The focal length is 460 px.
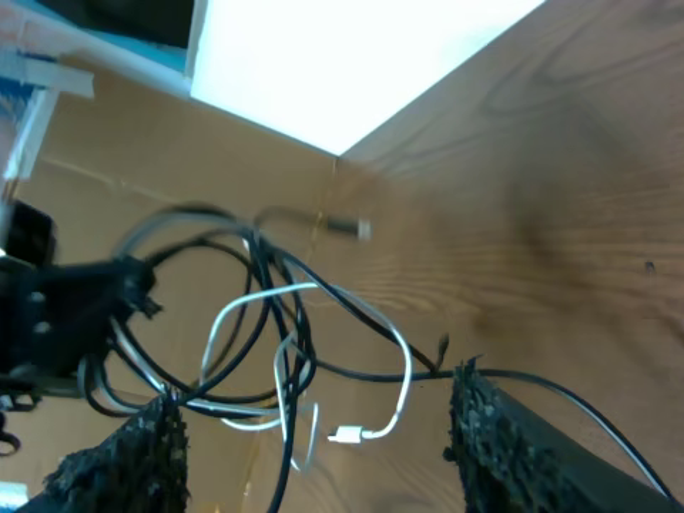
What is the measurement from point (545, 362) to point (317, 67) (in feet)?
1.90

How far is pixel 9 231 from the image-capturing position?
11.16 inches

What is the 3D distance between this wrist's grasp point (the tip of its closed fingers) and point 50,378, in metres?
0.23

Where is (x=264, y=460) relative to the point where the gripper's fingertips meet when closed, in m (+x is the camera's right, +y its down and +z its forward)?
(-0.140, 0.354, 0.773)

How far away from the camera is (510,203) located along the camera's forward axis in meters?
0.46

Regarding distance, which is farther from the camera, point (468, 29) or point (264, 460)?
point (264, 460)

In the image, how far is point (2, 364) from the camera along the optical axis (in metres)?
0.24

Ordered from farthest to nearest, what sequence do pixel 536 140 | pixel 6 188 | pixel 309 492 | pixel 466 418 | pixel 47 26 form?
pixel 47 26, pixel 6 188, pixel 309 492, pixel 536 140, pixel 466 418

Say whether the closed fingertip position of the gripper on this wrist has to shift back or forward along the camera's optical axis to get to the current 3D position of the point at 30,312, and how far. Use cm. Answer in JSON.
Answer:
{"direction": "forward", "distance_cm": 15.8}

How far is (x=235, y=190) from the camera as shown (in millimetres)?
953

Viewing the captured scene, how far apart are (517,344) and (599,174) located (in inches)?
5.87

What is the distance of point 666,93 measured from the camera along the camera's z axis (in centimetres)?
34.9

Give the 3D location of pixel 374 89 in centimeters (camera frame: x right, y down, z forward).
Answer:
(5.1, -27.6, 76.8)

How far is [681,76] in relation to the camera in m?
0.34

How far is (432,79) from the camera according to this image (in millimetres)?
701

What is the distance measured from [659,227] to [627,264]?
3.0 centimetres

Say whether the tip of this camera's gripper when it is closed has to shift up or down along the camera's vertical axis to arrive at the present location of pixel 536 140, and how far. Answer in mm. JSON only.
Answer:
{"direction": "up", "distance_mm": 146}

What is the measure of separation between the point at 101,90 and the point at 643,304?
0.94 metres

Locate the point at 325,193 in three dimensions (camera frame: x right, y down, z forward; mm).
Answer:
(-39, -141, 1033)

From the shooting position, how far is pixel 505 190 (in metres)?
0.48

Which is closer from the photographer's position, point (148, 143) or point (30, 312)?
point (30, 312)

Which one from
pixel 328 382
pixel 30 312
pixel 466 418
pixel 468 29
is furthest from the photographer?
pixel 328 382

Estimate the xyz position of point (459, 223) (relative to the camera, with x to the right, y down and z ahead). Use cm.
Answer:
(13.0, -3.8, 53.2)

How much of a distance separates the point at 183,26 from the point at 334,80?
1.015 feet

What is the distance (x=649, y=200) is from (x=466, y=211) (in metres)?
0.21

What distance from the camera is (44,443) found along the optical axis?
78.0 cm

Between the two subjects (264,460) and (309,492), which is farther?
(264,460)
